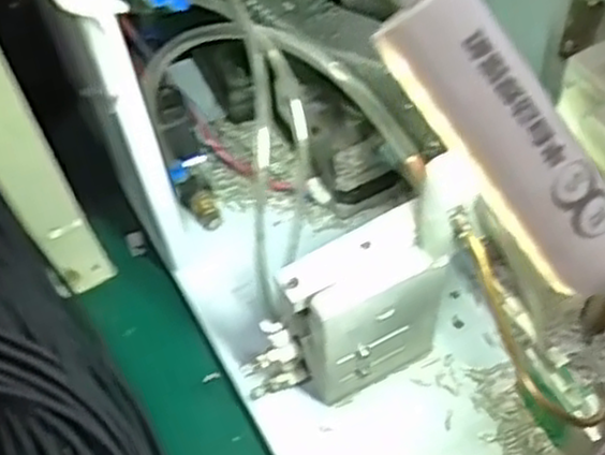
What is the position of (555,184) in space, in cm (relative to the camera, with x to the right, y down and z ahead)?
(5.7, -1.0, 17.9)

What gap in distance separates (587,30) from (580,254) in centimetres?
18.4

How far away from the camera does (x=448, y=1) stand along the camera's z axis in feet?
0.56

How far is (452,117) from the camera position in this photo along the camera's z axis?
17.9cm

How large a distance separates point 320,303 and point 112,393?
0.13 metres

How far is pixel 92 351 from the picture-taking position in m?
0.40

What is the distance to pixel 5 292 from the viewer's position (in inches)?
15.79

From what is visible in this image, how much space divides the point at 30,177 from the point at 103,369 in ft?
0.37

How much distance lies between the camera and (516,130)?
17.5cm

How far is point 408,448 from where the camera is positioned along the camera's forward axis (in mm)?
371

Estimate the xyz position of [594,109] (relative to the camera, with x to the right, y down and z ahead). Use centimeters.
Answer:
(8.1, -3.2, 22.1)

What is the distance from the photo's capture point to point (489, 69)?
0.17 m

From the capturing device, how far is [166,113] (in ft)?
1.39

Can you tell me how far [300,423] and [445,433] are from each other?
0.229 feet

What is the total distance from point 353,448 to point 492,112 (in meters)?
0.24

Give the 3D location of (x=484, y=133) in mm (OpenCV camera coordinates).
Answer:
(40, -20, 178)

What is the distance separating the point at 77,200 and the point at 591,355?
0.964 ft

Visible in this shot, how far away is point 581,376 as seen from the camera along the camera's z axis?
38.4 centimetres
